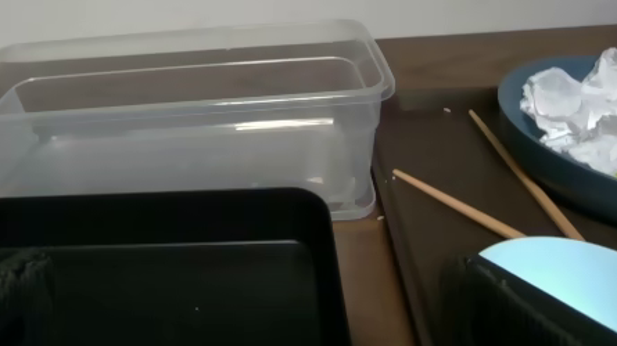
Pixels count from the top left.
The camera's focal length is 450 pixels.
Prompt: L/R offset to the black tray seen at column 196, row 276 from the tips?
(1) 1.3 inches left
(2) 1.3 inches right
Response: 1

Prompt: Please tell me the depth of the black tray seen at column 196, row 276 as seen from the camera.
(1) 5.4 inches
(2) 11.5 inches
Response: 2

